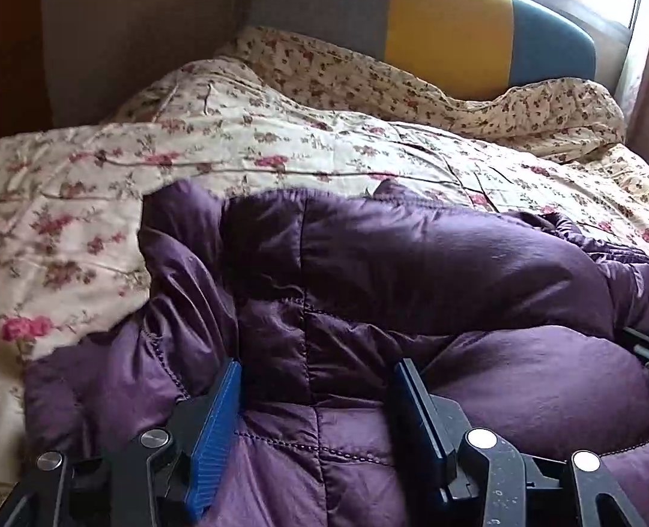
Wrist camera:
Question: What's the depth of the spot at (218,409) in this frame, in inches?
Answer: 3.4

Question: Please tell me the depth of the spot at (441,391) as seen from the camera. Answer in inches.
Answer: 4.4

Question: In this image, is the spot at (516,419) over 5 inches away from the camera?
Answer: No

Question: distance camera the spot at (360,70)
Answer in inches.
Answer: 33.4

